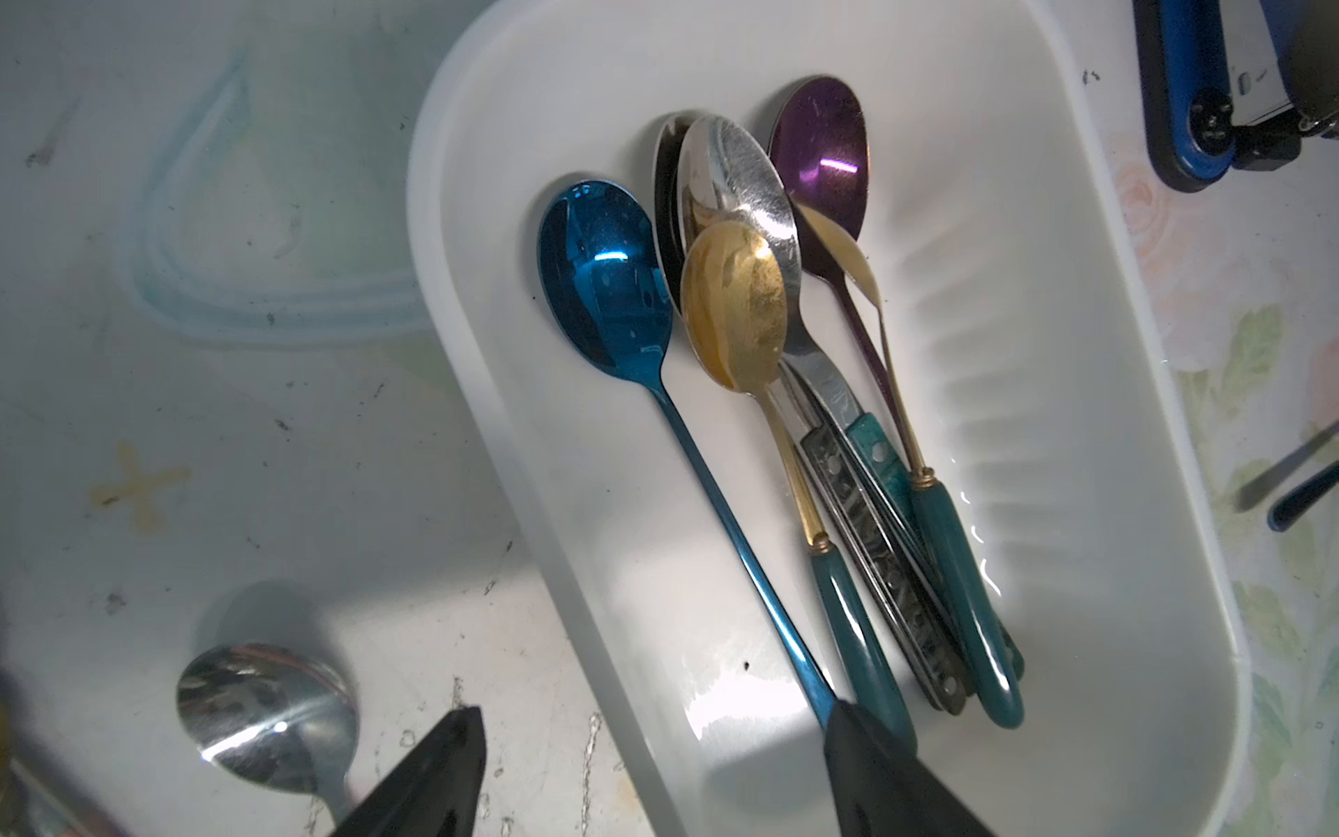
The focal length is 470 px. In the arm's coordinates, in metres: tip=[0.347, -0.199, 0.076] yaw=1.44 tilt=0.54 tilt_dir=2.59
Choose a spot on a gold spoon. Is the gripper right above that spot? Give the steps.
Gold spoon: at (732, 291)
Where the gripper would land: (614, 603)
Gap right in the image ≈ 0.029 m
Gap up in the image ≈ 0.088 m
Image right, in the arm's axes = (cos(yaw), sin(yaw)) = (cos(1.44), sin(1.44)) = (0.130, 0.991)
Image up, in the arm's axes = (-sin(yaw), cos(yaw)) = (-0.991, 0.130)
Move = gap right * image right + gap up * image up = 0.029 * (0.130, 0.991) + 0.088 * (-0.991, 0.130) = (-0.083, 0.040) m
New position = tip + move = (0.347, -0.199) + (-0.083, 0.040) = (0.264, -0.159) m
Distance to move = sqrt((-0.083)^2 + 0.040^2) = 0.092 m
Lined up (within 0.02 m)? 0.092 >= 0.02, so no
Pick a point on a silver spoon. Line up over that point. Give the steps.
Silver spoon: at (267, 713)
Where the gripper would land: (614, 603)
Gap right in the image ≈ -0.090 m
Gap up in the image ≈ -0.014 m
Image right, in the arm's axes = (cos(yaw), sin(yaw)) = (cos(1.44), sin(1.44)) = (0.130, 0.991)
Image up, in the arm's axes = (-sin(yaw), cos(yaw)) = (-0.991, 0.130)
Move = gap right * image right + gap up * image up = -0.090 * (0.130, 0.991) + (-0.014) * (-0.991, 0.130) = (0.002, -0.091) m
New position = tip + move = (0.347, -0.199) + (0.002, -0.091) = (0.349, -0.290) m
Distance to move = sqrt(0.002^2 + (-0.091)^2) = 0.091 m
Lined up before moving (within 0.02 m)? 0.091 >= 0.02, so no
